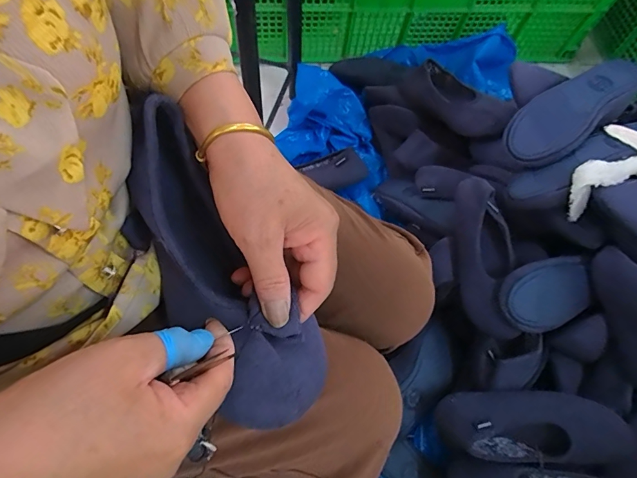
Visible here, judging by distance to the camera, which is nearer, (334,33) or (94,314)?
(94,314)

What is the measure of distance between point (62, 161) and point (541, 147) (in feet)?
2.195

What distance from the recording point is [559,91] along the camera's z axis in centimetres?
63.8

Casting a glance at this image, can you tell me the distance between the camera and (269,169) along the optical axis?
0.773ft

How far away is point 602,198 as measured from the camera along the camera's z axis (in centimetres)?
57.8

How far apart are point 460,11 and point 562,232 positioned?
2.107ft

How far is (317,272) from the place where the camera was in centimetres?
24.9

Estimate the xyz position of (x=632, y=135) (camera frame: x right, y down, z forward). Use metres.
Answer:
(0.467, -0.155, 0.611)

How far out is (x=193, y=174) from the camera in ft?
0.903

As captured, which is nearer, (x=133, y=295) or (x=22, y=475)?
(x=22, y=475)

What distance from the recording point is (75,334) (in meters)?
0.254

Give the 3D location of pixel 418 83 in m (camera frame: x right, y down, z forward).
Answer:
(0.213, -0.333, 0.852)

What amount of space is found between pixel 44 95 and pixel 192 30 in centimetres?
11.8

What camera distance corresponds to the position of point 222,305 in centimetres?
25.8

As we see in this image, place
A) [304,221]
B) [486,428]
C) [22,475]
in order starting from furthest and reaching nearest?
[486,428]
[304,221]
[22,475]

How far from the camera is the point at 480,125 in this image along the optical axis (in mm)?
763

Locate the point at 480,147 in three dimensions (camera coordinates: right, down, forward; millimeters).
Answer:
(305, -175, 762)

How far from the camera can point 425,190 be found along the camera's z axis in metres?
0.767

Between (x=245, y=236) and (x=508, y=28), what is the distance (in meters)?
1.128

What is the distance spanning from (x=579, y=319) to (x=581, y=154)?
25.6 centimetres

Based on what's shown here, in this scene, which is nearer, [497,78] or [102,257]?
[102,257]

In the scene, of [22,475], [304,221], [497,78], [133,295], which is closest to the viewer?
[22,475]

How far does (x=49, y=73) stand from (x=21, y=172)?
0.045 m
